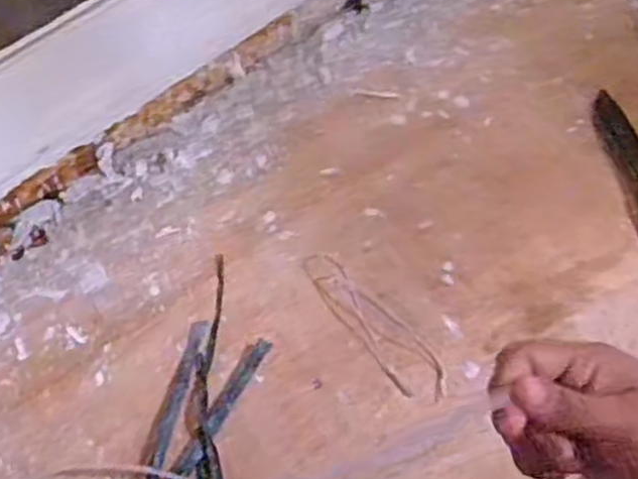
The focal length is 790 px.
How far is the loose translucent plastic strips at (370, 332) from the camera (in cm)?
65.3
